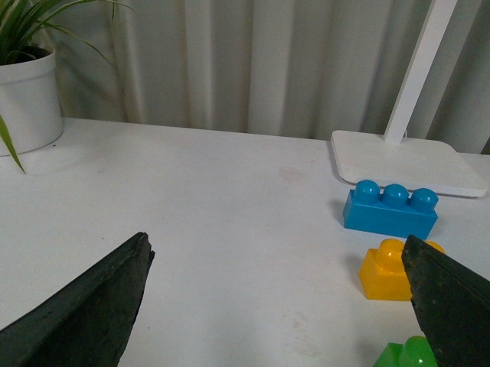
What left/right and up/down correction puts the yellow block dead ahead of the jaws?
0.114 m right / 0.139 m down
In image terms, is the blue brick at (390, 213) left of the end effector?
no
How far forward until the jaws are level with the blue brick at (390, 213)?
~0.215 m
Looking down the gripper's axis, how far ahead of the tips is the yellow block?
~0.121 m
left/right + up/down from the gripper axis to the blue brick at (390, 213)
0.162 m right / 0.138 m down
